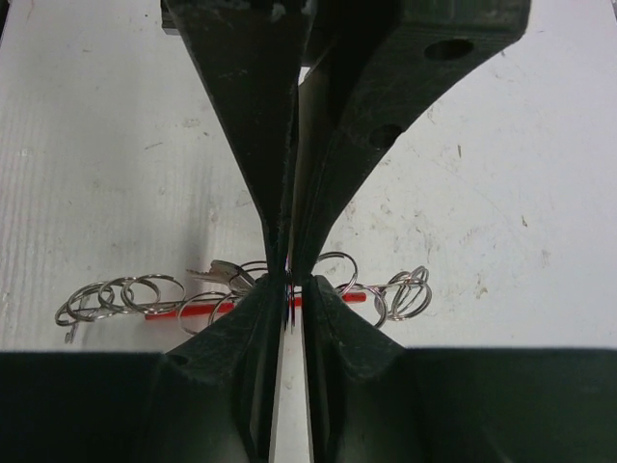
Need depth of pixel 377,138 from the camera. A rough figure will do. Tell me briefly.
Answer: 4 inches, roughly.
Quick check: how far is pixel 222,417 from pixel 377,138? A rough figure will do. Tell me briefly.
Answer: Estimated: 3 inches.
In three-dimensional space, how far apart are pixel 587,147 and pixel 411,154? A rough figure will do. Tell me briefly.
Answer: Around 11 inches, point to point.
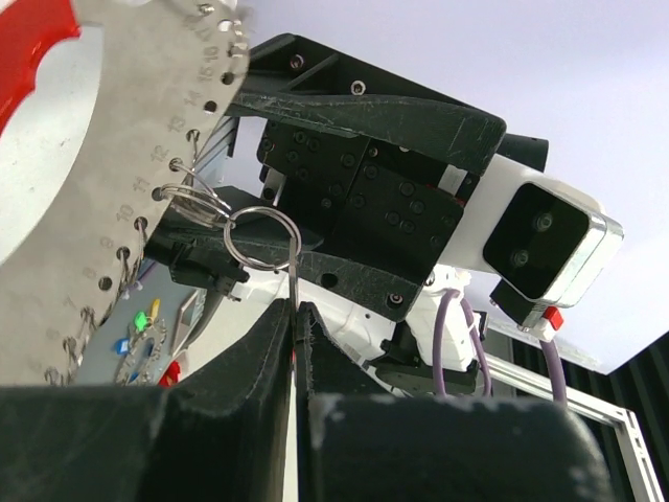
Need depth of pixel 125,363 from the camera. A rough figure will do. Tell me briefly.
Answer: 28 inches, roughly.
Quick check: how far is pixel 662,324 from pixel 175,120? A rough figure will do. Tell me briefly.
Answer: Estimated: 37 inches.
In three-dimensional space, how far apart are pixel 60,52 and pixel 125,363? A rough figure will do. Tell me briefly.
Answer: Around 21 inches, point to point.
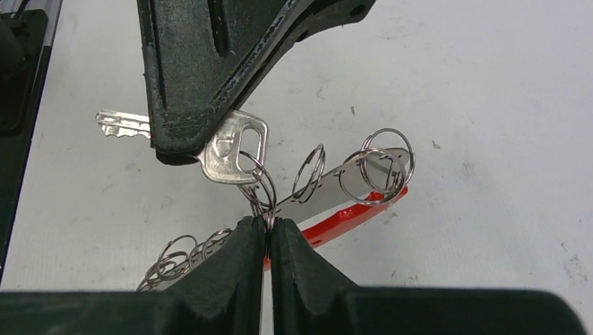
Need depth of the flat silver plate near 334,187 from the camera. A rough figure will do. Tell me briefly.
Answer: 5 inches, roughly.
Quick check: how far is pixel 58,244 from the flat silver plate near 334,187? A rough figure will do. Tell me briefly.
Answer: Estimated: 12 inches.
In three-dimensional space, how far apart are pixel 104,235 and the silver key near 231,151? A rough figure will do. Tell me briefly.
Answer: Around 11 inches, point to point.
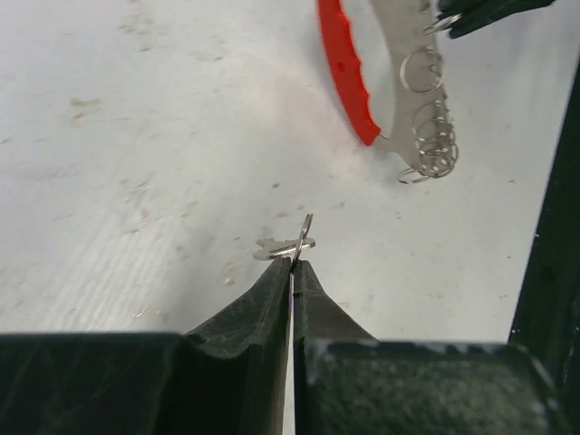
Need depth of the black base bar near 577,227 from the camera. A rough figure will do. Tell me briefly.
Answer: 14 inches, roughly.
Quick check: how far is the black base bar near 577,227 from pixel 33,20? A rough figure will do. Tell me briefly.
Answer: Estimated: 18 inches.
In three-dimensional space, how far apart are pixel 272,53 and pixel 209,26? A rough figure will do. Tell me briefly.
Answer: Around 2 inches, point to point.
